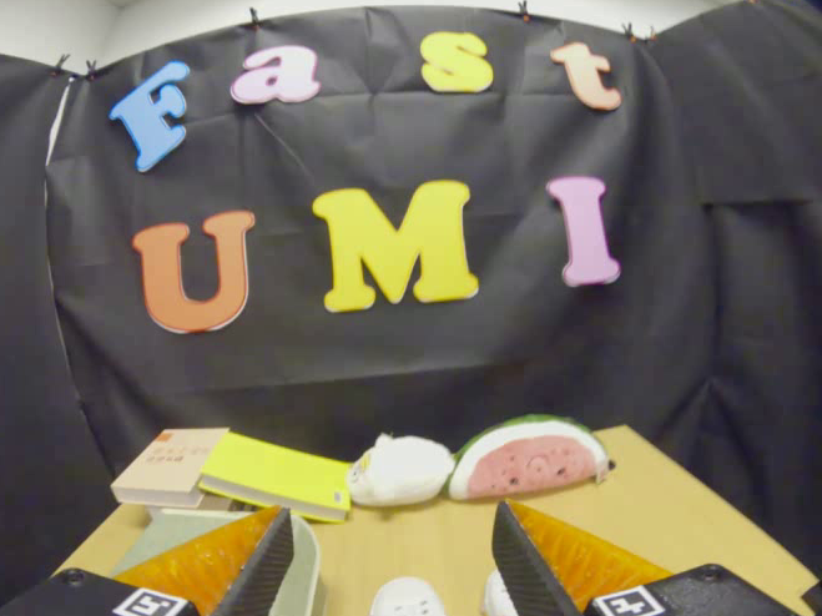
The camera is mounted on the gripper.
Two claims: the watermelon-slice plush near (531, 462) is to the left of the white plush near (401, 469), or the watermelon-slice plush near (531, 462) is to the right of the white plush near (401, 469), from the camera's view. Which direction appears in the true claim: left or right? Right.
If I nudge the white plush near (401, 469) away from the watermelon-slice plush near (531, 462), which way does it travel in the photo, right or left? Left.
